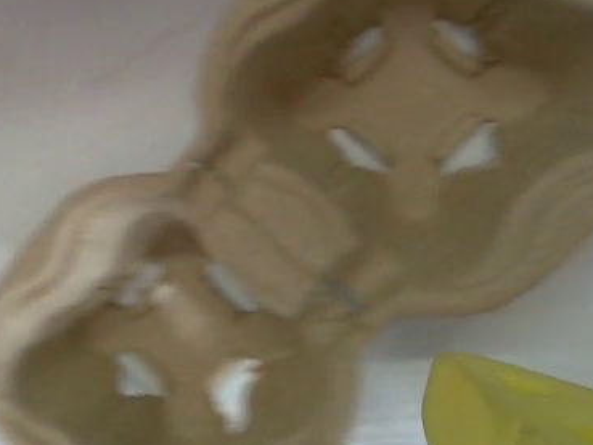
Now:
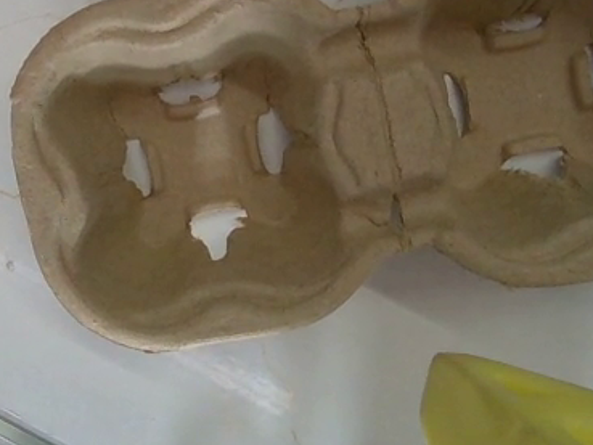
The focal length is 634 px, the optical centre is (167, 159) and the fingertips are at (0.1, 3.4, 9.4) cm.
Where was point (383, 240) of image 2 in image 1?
[348, 337]
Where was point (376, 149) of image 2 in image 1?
[276, 264]
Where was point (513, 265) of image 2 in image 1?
[478, 290]
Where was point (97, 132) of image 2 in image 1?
[78, 375]
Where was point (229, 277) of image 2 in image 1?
out of view
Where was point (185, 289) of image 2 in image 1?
out of view
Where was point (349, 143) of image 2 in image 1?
[254, 272]
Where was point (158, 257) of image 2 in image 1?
out of view
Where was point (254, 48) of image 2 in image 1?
[154, 224]
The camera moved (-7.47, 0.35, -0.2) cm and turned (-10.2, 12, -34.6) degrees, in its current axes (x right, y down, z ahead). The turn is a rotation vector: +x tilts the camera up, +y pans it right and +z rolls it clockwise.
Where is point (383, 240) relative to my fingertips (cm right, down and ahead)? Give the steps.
Match in image 1: (348, 337)
Lens distortion: small
With the camera's turn undone = (348, 337) rotated by (10.2, -12, 34.6) degrees = (122, 252)
Parallax in x = 122 - 383 = -261 px
Pixels from centre = 122 - 167 = -45 px
Depth = (focal length * move right - pixels from centre * move ahead) / parallax = (634 * (-7.47) - (-45) * (-0.2)) / (-261) = (-4735.98 - 9) / (-261) = -4744.98 / (-261) = 18.2 cm
Right of the camera = (x - centre x) * depth / focal length = (383 - 167) * 18.2 / 634 = 6.2 cm
Down from the camera = (y - centre y) * depth / focal length = (240 - 159) * 18.2 / 634 = 2.3 cm
Offset = (right, down, depth) - fingertips = (6.2, 2.3, 18.2) - (0.1, 3.4, 9.4) = (6.1, -1.1, 8.8) cm
If I closed now, would that point be between the fingertips? no
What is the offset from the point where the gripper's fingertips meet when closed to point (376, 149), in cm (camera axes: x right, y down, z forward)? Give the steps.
Match in image 1: (276, 264)
Lens distortion: small
With the camera's turn undone = (276, 264) rotated by (10.2, -12, 34.6) degrees = (105, 160)
Parallax in x = 105 - 376 = -271 px
Pixels from centre = 105 - 167 = -62 px
Depth = (focal length * move right - pixels from centre * move ahead) / parallax = (634 * (-7.47) - (-62) * (-0.2)) / (-271) = (-4735.98 - 12.4) / (-271) = -4748.38 / (-271) = 17.5 cm
Right of the camera = (x - centre x) * depth / focal length = (376 - 167) * 17.5 / 634 = 5.8 cm
Down from the camera = (y - centre y) * depth / focal length = (149 - 159) * 17.5 / 634 = -0.3 cm
Offset = (right, down, depth) - fingertips = (5.8, -0.3, 17.5) - (0.1, 3.4, 9.4) = (5.7, -3.7, 8.1) cm
If I closed now, would that point be between the fingertips? no
